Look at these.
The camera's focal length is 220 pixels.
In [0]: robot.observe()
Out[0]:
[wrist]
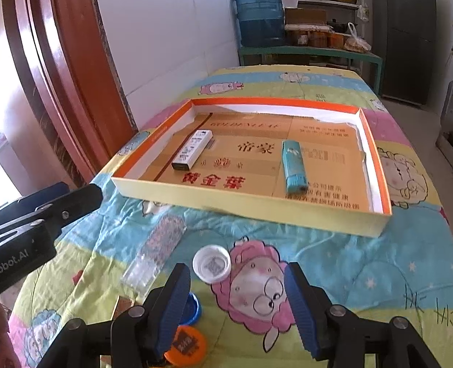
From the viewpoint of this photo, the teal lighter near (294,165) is 233 millimetres away.
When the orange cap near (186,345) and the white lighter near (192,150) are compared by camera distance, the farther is the white lighter.
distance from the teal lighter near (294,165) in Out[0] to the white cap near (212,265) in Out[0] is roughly 135 millimetres
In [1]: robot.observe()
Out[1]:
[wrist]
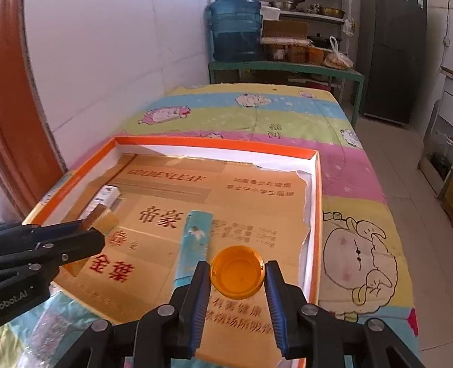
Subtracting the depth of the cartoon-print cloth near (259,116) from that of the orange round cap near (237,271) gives -299 millimetres.
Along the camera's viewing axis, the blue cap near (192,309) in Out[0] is 147 millimetres out.
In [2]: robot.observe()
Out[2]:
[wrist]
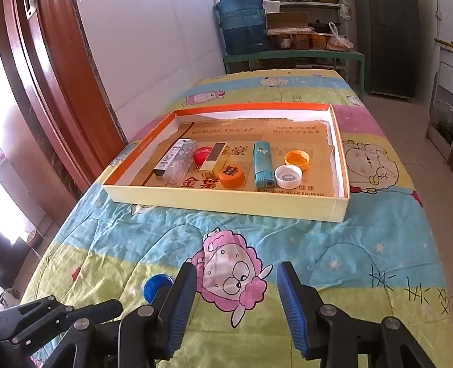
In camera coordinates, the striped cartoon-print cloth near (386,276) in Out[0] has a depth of 137 millimetres.
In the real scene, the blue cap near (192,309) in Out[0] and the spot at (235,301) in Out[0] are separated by 33 millimetres, point to point.
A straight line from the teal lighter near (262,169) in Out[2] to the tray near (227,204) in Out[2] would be 63 millimetres long.
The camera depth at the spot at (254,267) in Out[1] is 117 millimetres.
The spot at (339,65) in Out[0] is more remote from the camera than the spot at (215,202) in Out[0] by 1374 millimetres.
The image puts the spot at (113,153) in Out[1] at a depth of 319 millimetres.
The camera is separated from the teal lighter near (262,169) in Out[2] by 254 millimetres.
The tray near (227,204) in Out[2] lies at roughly 224 millimetres from the camera.
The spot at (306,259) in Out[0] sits 164 millimetres from the camera.
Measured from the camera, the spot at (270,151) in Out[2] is 300 millimetres away.
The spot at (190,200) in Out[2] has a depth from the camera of 235 millimetres.
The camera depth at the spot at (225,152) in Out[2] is 300 millimetres.
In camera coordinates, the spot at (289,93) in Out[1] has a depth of 555 millimetres.
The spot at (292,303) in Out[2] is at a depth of 81 millimetres.
